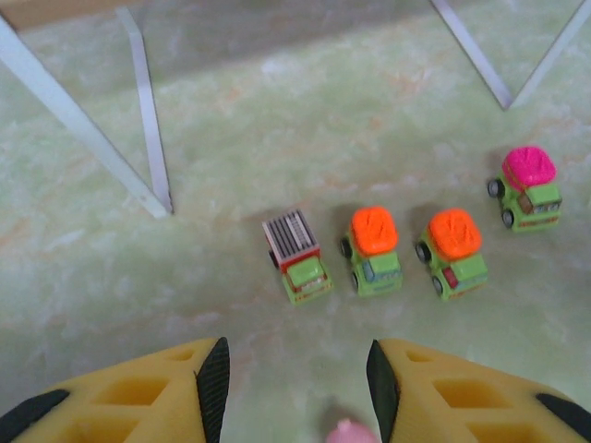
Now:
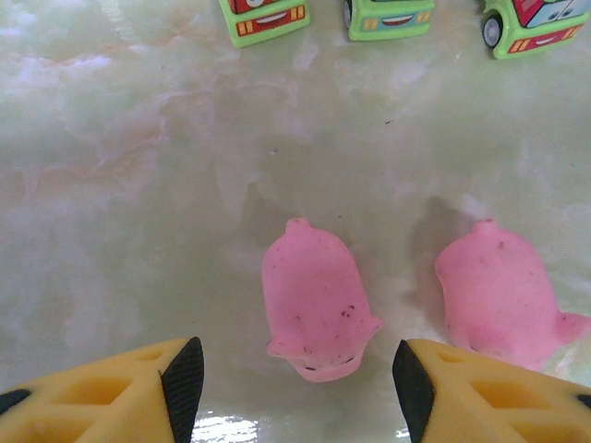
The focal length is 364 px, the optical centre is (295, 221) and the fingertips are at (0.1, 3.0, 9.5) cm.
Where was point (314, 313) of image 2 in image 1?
out of view
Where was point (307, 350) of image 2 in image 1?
out of view
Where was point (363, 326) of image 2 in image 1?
out of view
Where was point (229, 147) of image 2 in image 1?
[293, 366]
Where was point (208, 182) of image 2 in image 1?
[283, 390]
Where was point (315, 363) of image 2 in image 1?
out of view
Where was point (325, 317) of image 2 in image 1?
out of view
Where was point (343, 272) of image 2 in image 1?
out of view
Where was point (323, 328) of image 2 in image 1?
out of view
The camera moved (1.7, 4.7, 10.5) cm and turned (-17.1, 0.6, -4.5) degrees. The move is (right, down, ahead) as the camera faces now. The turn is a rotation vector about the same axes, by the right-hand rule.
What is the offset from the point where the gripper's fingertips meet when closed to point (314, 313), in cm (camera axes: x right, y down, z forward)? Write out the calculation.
Same point in image 1: out of view, so can't triangulate
Depth ≈ 10.1 cm
Right of the camera = (x − centre x) × depth ÷ focal length = (314 − 295) × 10.1 ÷ 364 = 0.5 cm
Down from the camera = (y − centre y) × depth ÷ focal length = (313 − 221) × 10.1 ÷ 364 = 2.6 cm
Offset = (right, down, depth) − fingertips = (0.5, 2.6, 10.1) − (0.1, 3.0, 9.5) = (0.4, -0.4, 0.6) cm
Is that point where the fingertips would close? maybe
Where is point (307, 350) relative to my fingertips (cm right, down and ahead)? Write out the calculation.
Same point in image 1: out of view, so can't triangulate
Depth ≈ 9.9 cm
Right of the camera = (x − centre x) × depth ÷ focal length = (307 − 295) × 9.9 ÷ 364 = 0.3 cm
Down from the camera = (y − centre y) × depth ÷ focal length = (350 − 221) × 9.9 ÷ 364 = 3.5 cm
Offset = (right, down, depth) − fingertips = (0.3, 3.5, 9.9) − (0.1, 3.0, 9.5) = (0.2, 0.5, 0.4) cm
Is that point where the fingertips would close? yes
